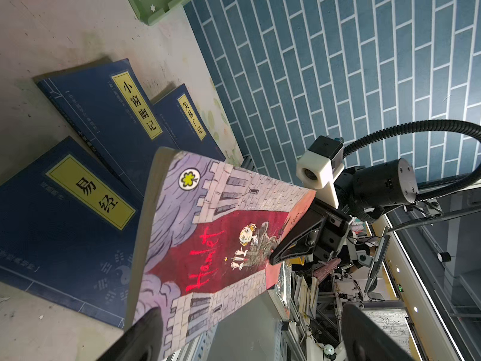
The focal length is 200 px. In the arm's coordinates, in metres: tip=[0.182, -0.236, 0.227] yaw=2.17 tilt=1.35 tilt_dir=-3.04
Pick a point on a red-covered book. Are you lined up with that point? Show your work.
Red-covered book: pixel (220, 238)
Where the gripper would land if lowered vertically: (16, 327)
Error right in the picture ≈ 0.023 m
Error up in the picture ≈ 0.050 m
Picture right, in the arm's axes = (cos(yaw), sin(yaw)) = (cos(2.17), sin(2.17)) = (-0.564, 0.826)
Picture up, in the arm's axes = (-sin(yaw), cos(yaw)) = (-0.826, -0.564)
Move = error right · picture right + error up · picture up = 0.023 · (-0.564, 0.826) + 0.050 · (-0.826, -0.564) = (-0.054, -0.009) m
Target = tip + move = (0.182, -0.236) + (-0.054, -0.009) = (0.128, -0.245) m
Distance to move = √((-0.054)² + (-0.009)²) = 0.055 m
Lined up (within 0.02 m)? 0.055 ≥ 0.02, so no
